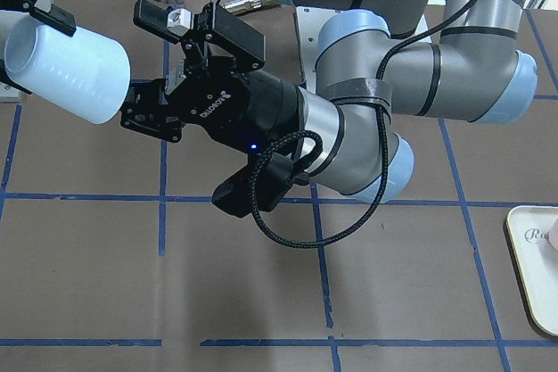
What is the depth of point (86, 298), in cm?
87.9
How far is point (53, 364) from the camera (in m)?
0.83
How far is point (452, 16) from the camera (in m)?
0.63
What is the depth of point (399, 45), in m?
0.63
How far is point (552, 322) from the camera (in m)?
0.89
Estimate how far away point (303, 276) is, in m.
0.91
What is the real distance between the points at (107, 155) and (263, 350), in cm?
40.5
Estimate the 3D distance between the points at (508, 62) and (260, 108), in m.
0.28
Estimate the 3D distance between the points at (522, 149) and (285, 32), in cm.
46.9
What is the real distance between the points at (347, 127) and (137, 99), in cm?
19.5
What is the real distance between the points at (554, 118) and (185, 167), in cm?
66.1
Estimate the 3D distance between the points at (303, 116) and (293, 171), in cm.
7.3
